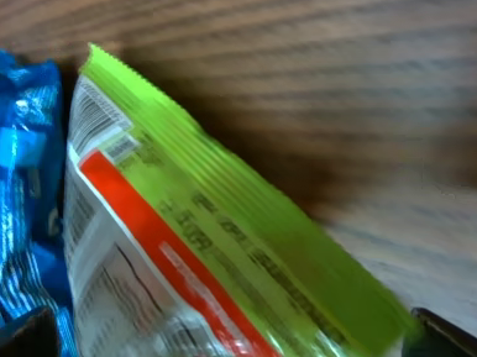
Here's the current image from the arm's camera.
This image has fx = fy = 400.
- Suppose someone mistakenly exchanged the positions of the blue packet at (x=19, y=108) and the green packet at (x=214, y=281). Would the blue packet at (x=19, y=108) end up on the right or left of the green packet at (x=214, y=281) from this camera's view?
- right
- Suppose the planner flips the frame vertically. Which side, left or right, holds the small code at (x=97, y=115)?
- left
- Would a hand coming straight in from the right edge of the frame pass the small code at (x=97, y=115)'s horizontal position before reaching the blue packet at (x=19, y=108)'s?
- yes
- Judging sizes from this photo as if everything were the same distance away, would you overestimate or underestimate the size of the blue packet at (x=19, y=108) relative to the green packet at (x=214, y=281)?
- underestimate
- If the image is covered over from the bottom upward, is the green packet at (x=214, y=281) hidden before the small code at (x=97, y=115)?
- yes
- Suppose a depth sensor read the green packet at (x=214, y=281) as exactly as far away as the blue packet at (x=19, y=108), and the reading for the blue packet at (x=19, y=108) was accurate. Was the reading for the green packet at (x=214, y=281) too low or too high?
- too high
